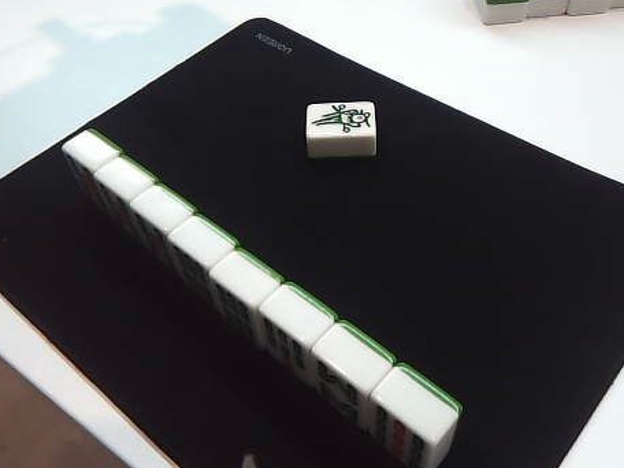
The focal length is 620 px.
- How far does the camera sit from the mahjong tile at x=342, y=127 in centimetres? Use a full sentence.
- From where the picture was taken, the mahjong tile at x=342, y=127 is about 39.0 cm away.
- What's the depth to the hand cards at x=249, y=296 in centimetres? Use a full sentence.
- The hand cards at x=249, y=296 is at a depth of 28.8 cm.
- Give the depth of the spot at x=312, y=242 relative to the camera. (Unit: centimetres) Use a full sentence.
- From the lens, the spot at x=312, y=242 is about 36.0 cm away.
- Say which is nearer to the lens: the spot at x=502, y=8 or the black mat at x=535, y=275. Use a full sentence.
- Between the spot at x=502, y=8 and the black mat at x=535, y=275, the one closer to the camera is the black mat at x=535, y=275.
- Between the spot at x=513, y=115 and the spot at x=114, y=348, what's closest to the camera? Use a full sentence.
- Out of the spot at x=513, y=115 and the spot at x=114, y=348, closest to the camera is the spot at x=114, y=348.
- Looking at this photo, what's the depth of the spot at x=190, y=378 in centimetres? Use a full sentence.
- The distance between the lens and the spot at x=190, y=378 is 31.1 cm.
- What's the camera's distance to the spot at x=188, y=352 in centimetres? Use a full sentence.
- The spot at x=188, y=352 sits 32.1 cm from the camera.
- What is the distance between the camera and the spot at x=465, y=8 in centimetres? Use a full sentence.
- The camera is separated from the spot at x=465, y=8 by 51.0 cm.
